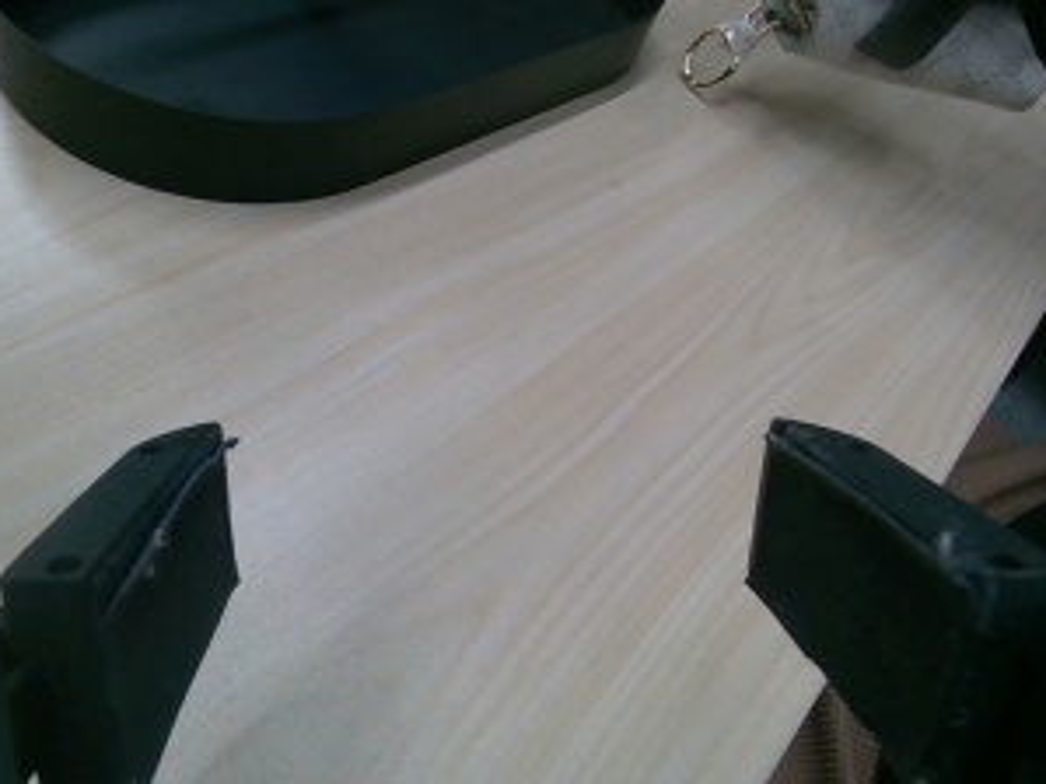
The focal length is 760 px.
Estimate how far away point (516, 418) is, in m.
0.21
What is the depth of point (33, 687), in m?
0.06
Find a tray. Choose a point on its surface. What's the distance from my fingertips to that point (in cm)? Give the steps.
Where the fingertips would meet: pixel (484, 470), depth ≈ 11.4 cm
Tray: pixel (379, 68), depth ≈ 28.8 cm
Ahead = object depth - fingertip depth = 28.8 - 11.4 = 17.4 cm
Right of the fingertips ≈ -2.5 cm
Down from the fingertips ≈ -14.2 cm
Straight-line distance = √(ahead² + right² + down²) = √(17.4² + (-2.5)² + (-14.2)²) = 22.6 cm
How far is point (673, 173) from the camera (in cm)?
30.2
